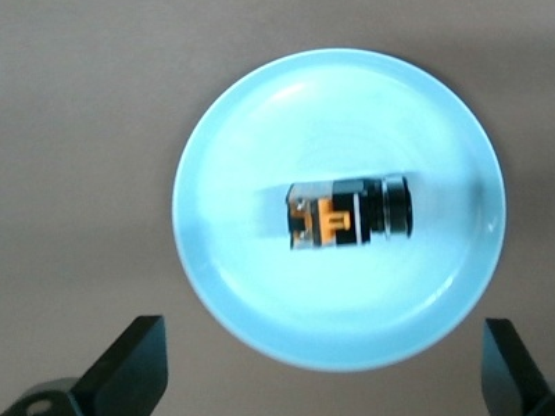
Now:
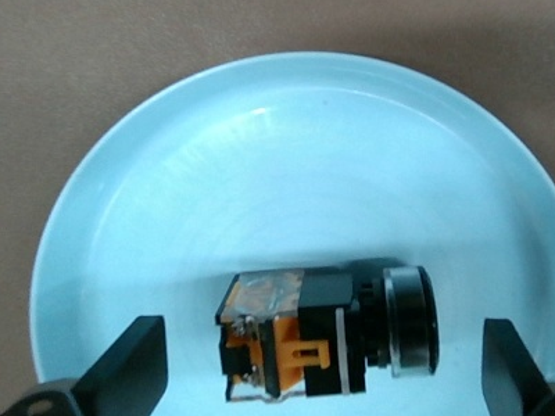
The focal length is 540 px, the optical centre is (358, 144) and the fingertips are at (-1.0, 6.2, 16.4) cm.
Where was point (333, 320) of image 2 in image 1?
[352, 200]
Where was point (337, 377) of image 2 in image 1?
[354, 234]
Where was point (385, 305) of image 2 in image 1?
[381, 197]
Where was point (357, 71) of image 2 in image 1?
[367, 60]
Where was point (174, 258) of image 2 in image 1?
[255, 172]
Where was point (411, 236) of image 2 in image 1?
[399, 161]
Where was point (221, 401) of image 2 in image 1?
[287, 250]
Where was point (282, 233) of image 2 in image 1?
[320, 157]
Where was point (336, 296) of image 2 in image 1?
[354, 187]
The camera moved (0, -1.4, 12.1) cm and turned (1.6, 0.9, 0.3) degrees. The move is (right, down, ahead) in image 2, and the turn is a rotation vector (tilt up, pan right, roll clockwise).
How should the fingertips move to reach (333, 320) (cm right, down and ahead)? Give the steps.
Match in image 1: (352, 200)
Lens distortion: small
Corrected for the turn = (352, 200) rotated by (-1.6, -0.9, -0.3) degrees = (344, 215)
Disparity in y = 215 - 320 = -105 px
Pixels from centre = 215 - 144 = 71 px
Depth = (focal length * move down - pixels from centre * move ahead) / disparity = (540 * (-1.4) - 71 * 12.1) / (-105) = (-756 - 859.1) / (-105) = -1615.1 / (-105) = 15.4 cm
Right of the camera = (x - centre x) * depth / focal length = (333 - 358) * 15.4 / 540 = -0.7 cm
Down from the camera = (y - centre y) * depth / focal length = (320 - 144) * 15.4 / 540 = 5.0 cm
Offset = (right, down, depth) - fingertips = (-0.7, 5.0, 15.4) - (-1.0, 6.2, 16.4) = (0.3, -1.2, -1.0) cm
Between the fingers? maybe
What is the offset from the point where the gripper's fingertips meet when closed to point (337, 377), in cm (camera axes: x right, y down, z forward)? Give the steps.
Match in image 1: (354, 234)
Lens distortion: small
Corrected for the turn = (354, 234) rotated by (-1.6, -0.9, -0.3) degrees = (346, 250)
Disparity in y = 250 - 377 = -127 px
Pixels from centre = 250 - 144 = 106 px
Depth = (focal length * move down - pixels from centre * move ahead) / disparity = (540 * (-1.4) - 106 * 12.1) / (-127) = (-756 - 1282.6) / (-127) = -2038.6 / (-127) = 16.1 cm
Right of the camera = (x - centre x) * depth / focal length = (337 - 358) * 16.1 / 540 = -0.6 cm
Down from the camera = (y - centre y) * depth / focal length = (377 - 144) * 16.1 / 540 = 6.9 cm
Offset = (right, down, depth) - fingertips = (-0.6, 6.9, 16.1) - (-1.0, 6.2, 16.4) = (0.4, 0.7, -0.3) cm
Between the fingers? yes
